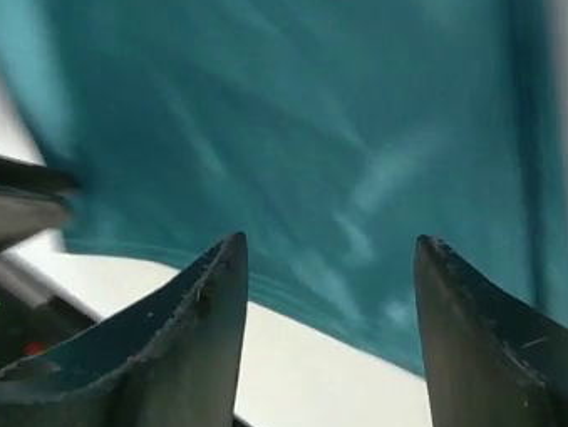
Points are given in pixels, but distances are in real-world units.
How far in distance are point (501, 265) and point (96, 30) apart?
167 mm

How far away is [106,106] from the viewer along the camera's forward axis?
0.27 m

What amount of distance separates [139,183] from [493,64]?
0.18m

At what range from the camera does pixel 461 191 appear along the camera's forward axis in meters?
0.16

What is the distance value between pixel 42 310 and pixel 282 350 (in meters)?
0.30

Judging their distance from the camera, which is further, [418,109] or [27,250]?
[27,250]

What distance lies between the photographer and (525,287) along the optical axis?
165 mm

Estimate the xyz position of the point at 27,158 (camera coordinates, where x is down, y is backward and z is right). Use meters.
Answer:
(-0.031, -0.375, -0.142)

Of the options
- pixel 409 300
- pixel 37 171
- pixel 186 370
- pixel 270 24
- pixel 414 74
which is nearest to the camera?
pixel 186 370

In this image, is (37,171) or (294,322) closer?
(294,322)

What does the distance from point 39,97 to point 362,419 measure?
0.662ft

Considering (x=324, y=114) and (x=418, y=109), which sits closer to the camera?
(x=418, y=109)

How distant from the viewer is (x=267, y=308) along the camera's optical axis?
27.9cm

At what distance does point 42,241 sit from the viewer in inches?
17.56

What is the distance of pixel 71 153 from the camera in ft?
1.03

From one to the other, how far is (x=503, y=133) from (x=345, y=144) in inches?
1.97

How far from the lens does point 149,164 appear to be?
0.27 meters

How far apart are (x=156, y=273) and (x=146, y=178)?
7.6 centimetres

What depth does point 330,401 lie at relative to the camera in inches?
11.24

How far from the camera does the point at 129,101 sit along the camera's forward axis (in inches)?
9.98

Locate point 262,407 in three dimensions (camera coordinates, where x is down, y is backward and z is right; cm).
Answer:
(9.9, -34.4, -1.1)

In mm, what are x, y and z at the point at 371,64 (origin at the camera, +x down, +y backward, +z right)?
(-37, -160, 22)

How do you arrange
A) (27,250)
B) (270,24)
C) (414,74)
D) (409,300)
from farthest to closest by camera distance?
(27,250) → (409,300) → (270,24) → (414,74)
